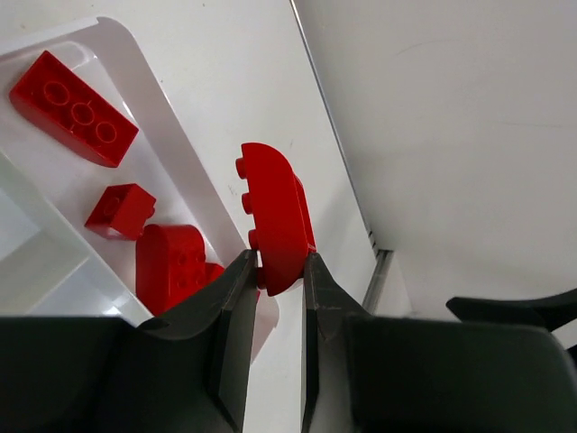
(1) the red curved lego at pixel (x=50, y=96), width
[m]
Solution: 0.036 metres
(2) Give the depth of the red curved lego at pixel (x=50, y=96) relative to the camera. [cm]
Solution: 18.8 centimetres
